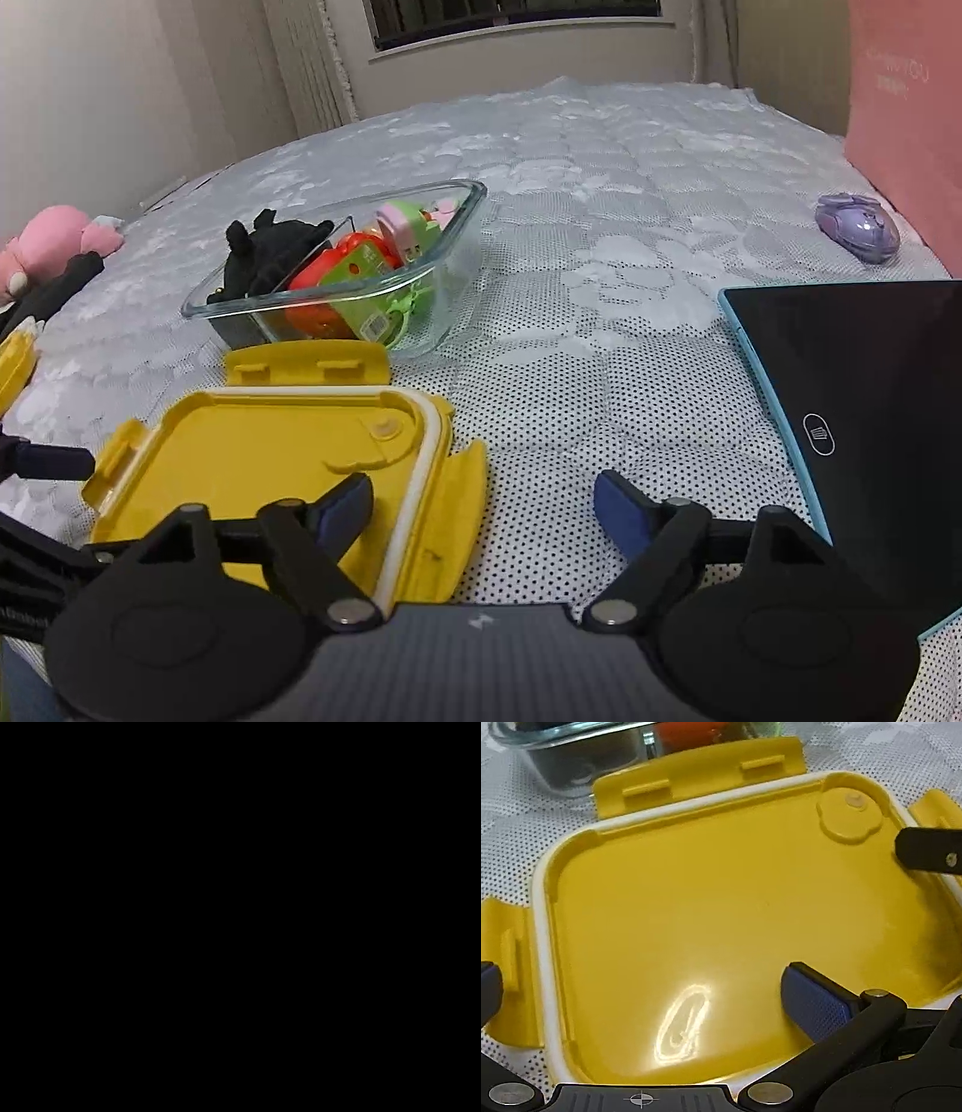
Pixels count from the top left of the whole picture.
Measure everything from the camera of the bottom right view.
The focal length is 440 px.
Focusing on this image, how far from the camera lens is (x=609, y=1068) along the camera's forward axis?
14.9 cm

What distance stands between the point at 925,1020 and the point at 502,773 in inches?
10.16

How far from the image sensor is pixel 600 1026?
6.22 inches

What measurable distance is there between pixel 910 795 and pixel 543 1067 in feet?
0.743

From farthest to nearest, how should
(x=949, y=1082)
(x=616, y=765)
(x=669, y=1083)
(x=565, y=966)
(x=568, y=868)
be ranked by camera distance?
(x=616, y=765) → (x=568, y=868) → (x=565, y=966) → (x=669, y=1083) → (x=949, y=1082)

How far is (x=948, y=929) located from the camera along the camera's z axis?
0.179 m

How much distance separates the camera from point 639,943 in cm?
17.7

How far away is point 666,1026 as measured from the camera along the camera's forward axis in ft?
0.520

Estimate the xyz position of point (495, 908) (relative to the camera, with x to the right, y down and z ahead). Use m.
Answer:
(-0.095, -0.002, 0.170)

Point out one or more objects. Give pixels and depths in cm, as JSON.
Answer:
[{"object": "yellow lid", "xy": [757, 931], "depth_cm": 18.0}]

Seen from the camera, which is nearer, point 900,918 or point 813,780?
point 900,918

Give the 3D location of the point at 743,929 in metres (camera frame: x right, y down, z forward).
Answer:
(0.009, 0.005, 0.180)

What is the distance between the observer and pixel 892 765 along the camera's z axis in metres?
0.240

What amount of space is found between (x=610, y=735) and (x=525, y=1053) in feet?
0.501

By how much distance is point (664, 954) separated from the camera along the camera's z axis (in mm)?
175

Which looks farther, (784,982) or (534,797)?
(534,797)

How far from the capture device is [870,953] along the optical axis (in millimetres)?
173

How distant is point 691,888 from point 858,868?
0.255ft
